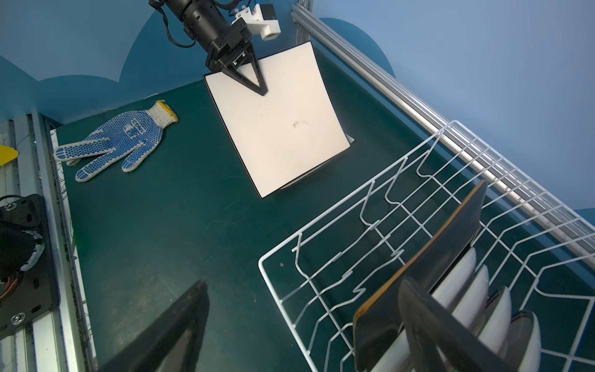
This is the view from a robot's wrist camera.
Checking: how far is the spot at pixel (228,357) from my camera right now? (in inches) 11.4
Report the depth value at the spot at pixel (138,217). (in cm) 37.4
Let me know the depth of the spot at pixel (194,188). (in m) 0.411
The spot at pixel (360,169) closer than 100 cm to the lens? Yes
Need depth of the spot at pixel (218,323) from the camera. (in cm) 30.9
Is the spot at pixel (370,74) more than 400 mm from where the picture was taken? Yes
